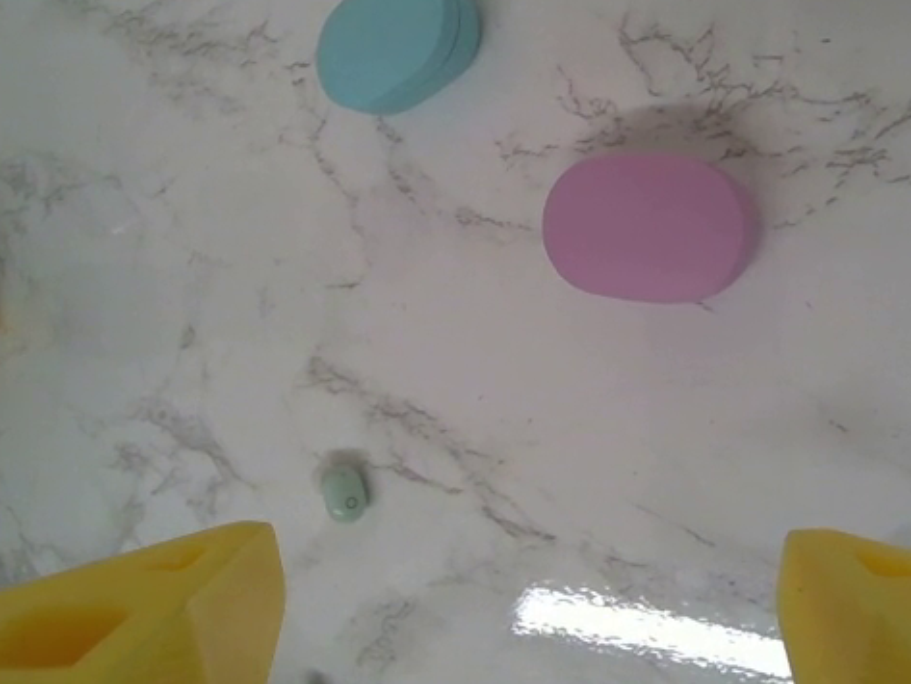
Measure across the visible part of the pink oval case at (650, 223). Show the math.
Physical size ≈ 4.1 cm
Endpoints: (645, 302), (655, 152)
Size in pixels = sqrt((655 - 645)^2 + (302 - 152)^2) = 150 px
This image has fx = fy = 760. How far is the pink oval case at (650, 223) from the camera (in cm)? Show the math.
Depth = focal length * physical size / size in pixels = 760 * 4.1 / 150 = 20.8 cm
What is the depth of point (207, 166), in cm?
34.1
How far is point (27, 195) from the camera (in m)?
0.426
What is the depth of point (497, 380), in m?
0.262
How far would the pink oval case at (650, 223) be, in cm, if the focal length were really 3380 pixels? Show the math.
Depth = focal length * physical size / size in pixels = 3380 * 4.1 / 150 = 92.4 cm
